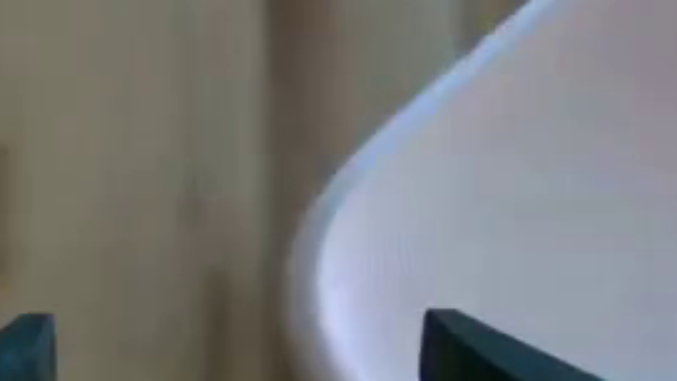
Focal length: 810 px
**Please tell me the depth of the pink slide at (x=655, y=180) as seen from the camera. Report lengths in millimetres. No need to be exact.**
The z-distance from the camera to the pink slide at (x=655, y=180) is 186 mm.

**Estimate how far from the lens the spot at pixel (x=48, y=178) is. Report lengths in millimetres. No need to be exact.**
The distance from the camera to the spot at pixel (x=48, y=178) is 171 mm.

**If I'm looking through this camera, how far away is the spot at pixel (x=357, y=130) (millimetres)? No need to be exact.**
The picture puts the spot at pixel (x=357, y=130) at a depth of 182 mm.

